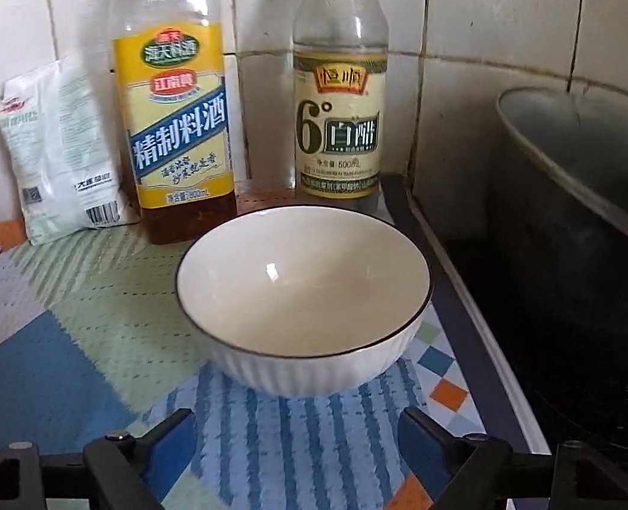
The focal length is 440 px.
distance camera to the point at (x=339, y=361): 16 centimeters
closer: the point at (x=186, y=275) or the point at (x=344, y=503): the point at (x=344, y=503)
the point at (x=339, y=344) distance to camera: 22 centimeters
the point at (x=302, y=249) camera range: 25 centimeters
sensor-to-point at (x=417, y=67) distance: 35 centimeters
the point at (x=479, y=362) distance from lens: 24 centimeters
